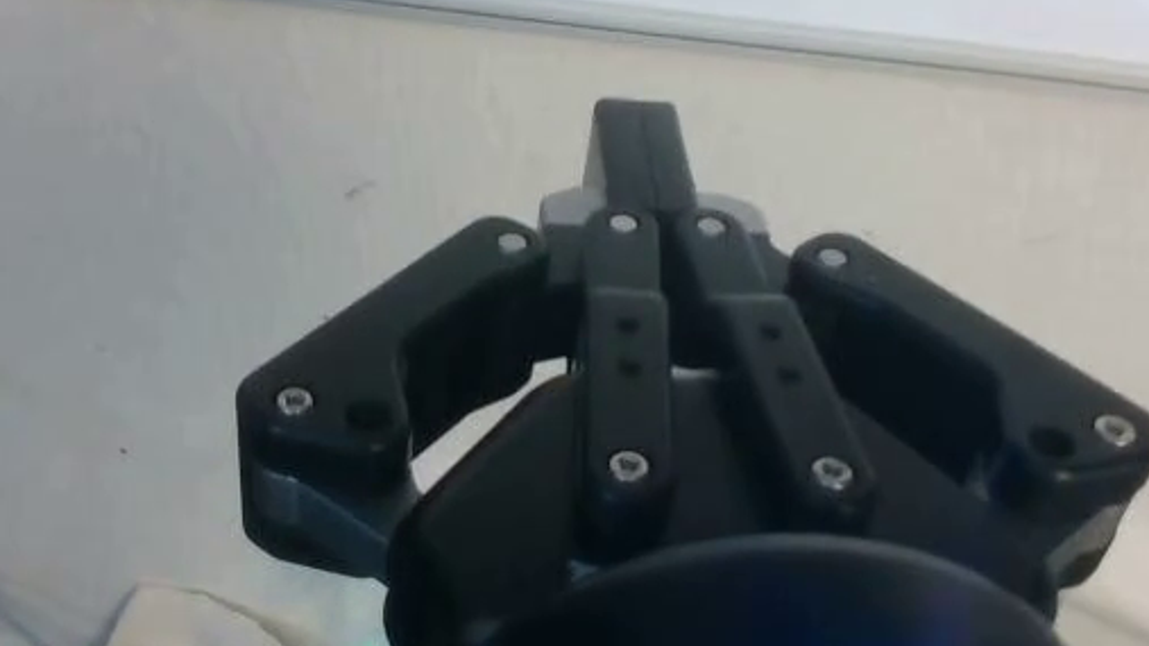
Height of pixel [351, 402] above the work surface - 377 mm
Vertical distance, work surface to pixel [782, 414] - 388 mm
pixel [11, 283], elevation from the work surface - 0 mm
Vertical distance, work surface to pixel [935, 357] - 362 mm
